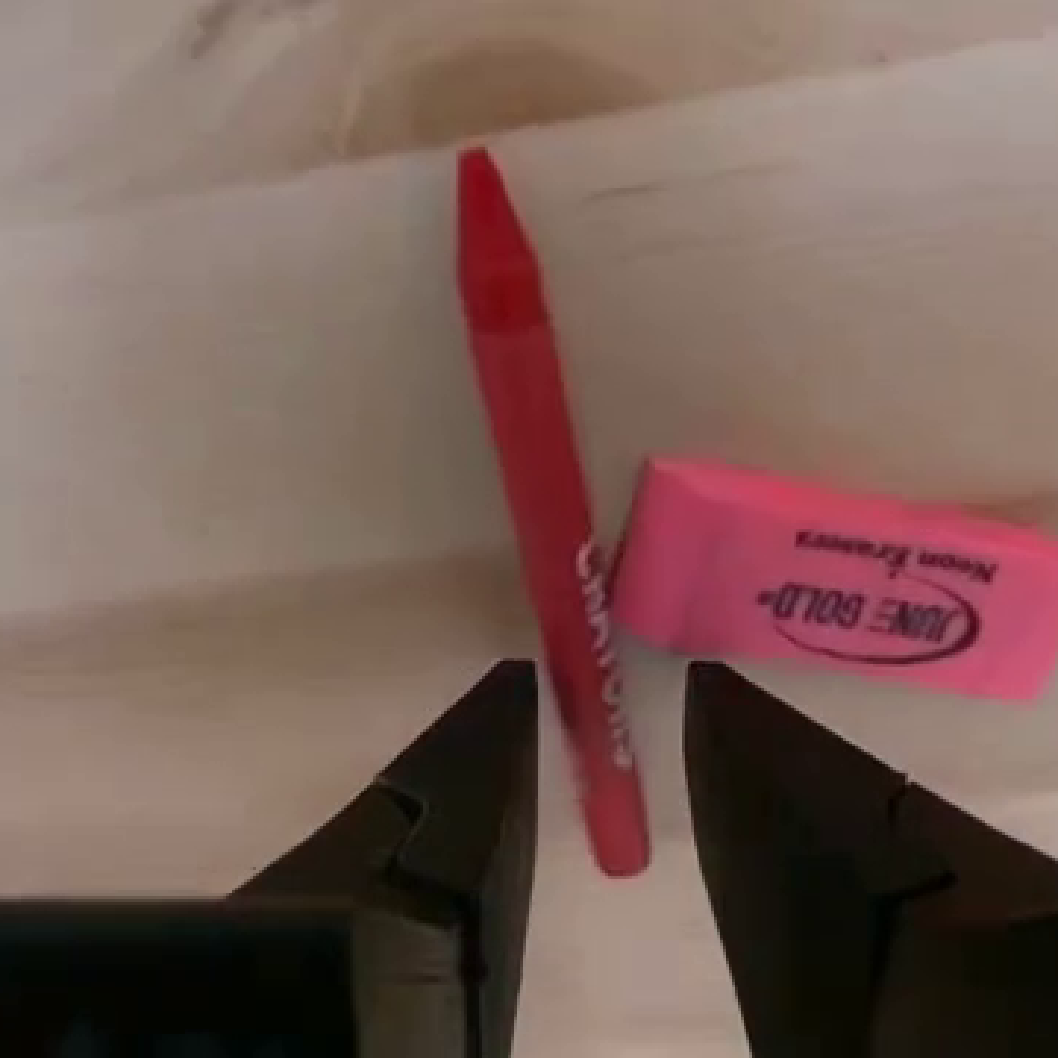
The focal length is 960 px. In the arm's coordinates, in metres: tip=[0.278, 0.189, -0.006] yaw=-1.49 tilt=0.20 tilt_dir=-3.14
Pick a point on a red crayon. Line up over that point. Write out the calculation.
Red crayon: at (559, 574)
Where the gripper would land: (621, 697)
Error right in the image ≈ -0.007 m
Error up in the image ≈ 0.018 m
Image right, in the arm's axes = (cos(yaw), sin(yaw)) = (cos(-1.49), sin(-1.49)) = (0.081, -0.997)
Image up, in the arm's axes = (-sin(yaw), cos(yaw)) = (0.997, 0.081)
Move = error right × image right + error up × image up = -0.007 × (0.081, -0.997) + 0.018 × (0.997, 0.081) = (0.017, 0.008) m
Target = tip + move = (0.278, 0.189) + (0.017, 0.008) = (0.295, 0.197) m
Distance to move = √(0.017² + 0.008²) = 0.019 m
Lined up to begin with (within 0.02 m)? 0.019 < 0.02, so yes
